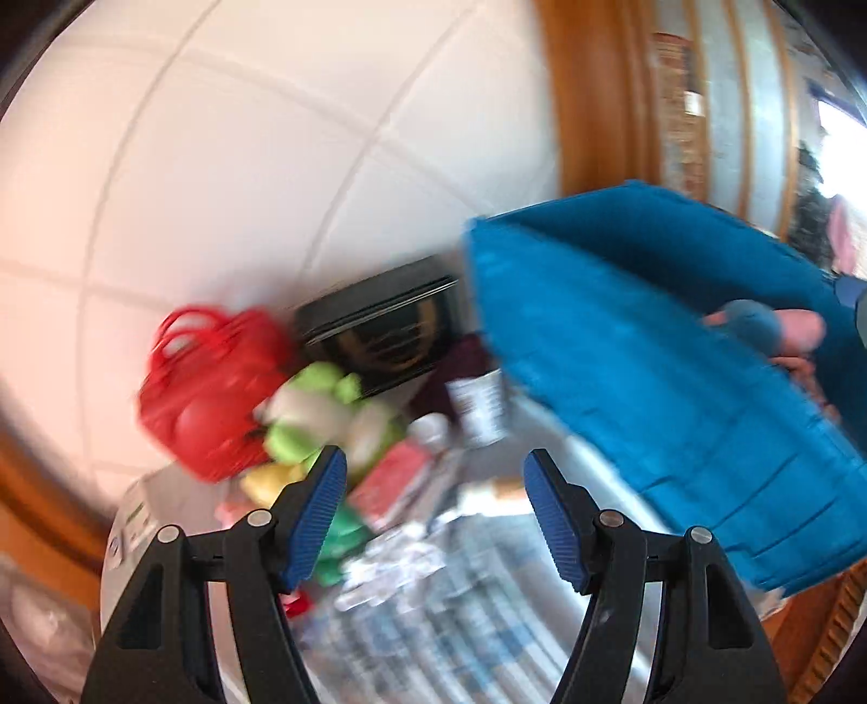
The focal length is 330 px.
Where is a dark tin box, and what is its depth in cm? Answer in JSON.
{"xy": [389, 326], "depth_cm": 48.3}
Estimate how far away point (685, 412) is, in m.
0.199
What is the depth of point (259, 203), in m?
0.400
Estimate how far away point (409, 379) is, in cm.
55.7
